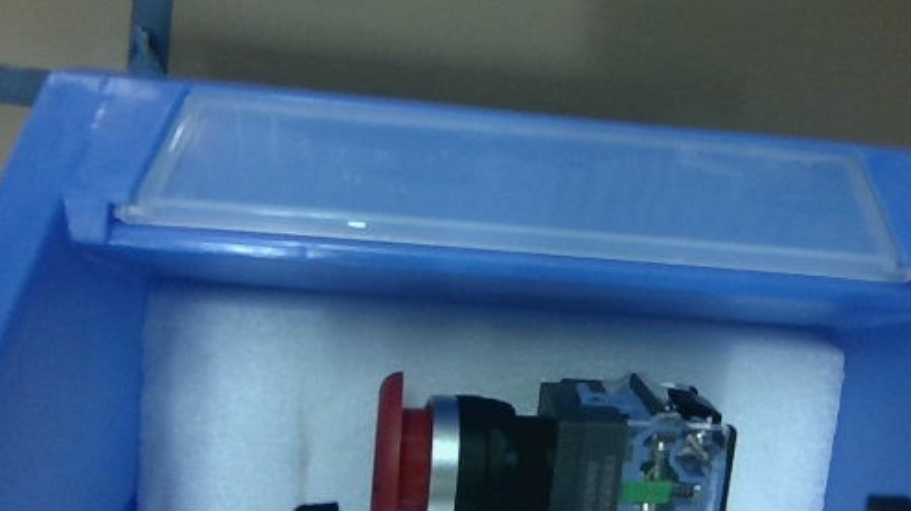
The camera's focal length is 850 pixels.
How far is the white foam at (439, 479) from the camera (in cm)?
21.6
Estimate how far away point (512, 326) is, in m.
0.213
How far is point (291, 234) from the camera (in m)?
0.161
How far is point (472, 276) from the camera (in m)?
0.174
